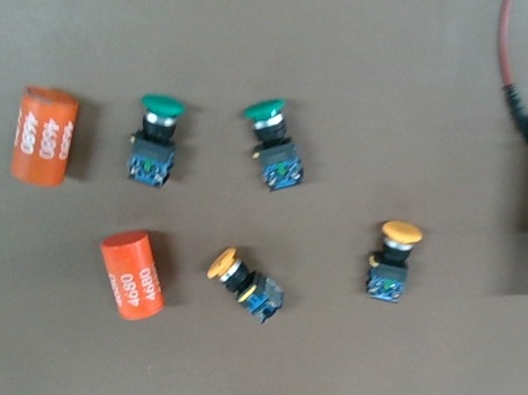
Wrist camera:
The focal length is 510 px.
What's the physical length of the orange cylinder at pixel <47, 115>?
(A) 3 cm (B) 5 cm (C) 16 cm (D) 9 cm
D
